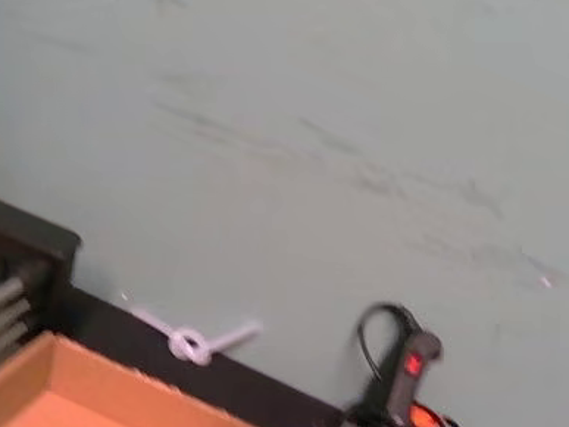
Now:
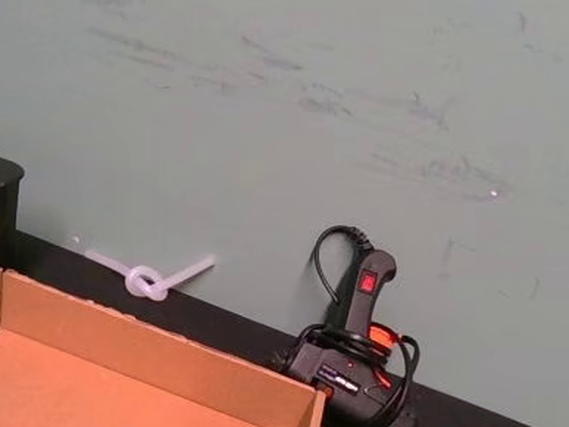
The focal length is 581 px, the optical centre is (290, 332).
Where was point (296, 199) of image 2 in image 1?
[344, 275]
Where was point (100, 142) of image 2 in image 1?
[155, 208]
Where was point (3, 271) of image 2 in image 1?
[55, 338]
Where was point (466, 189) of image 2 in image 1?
[518, 275]
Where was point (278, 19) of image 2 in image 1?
[337, 104]
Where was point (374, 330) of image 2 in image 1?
[416, 412]
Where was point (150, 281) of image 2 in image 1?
[194, 344]
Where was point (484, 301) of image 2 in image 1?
[530, 385]
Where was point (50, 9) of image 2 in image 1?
[117, 83]
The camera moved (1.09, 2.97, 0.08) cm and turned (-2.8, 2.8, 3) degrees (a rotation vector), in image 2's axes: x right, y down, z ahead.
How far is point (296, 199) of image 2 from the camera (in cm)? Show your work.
In image 1: (344, 275)
Lens distortion: small
With the camera's turn undone = (344, 275) rotated by (2.8, -2.8, -3) degrees = (312, 244)
Parallax in y = 244 - 199 = 45 px
Pixels from centre = 244 - 332 = -88 px
Depth = (focal length * move down - pixels from centre * move ahead) / parallax = (581 * 2.97 - (-88) * 0.08) / 45 = (1725.57 - (-7.04)) / 45 = 1732.61 / 45 = 38.5 cm
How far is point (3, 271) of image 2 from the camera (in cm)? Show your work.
In image 1: (55, 338)
Lens distortion: small
With the camera's turn undone = (55, 338) rotated by (2.8, -2.8, -3) degrees = (21, 323)
Parallax in y = 323 - 271 = 52 px
Pixels from centre = 323 - 332 = -9 px
Depth = (focal length * move down - pixels from centre * move ahead) / parallax = (581 * 2.97 - (-9) * 0.08) / 52 = (1725.57 - (-0.72)) / 52 = 1726.29 / 52 = 33.2 cm
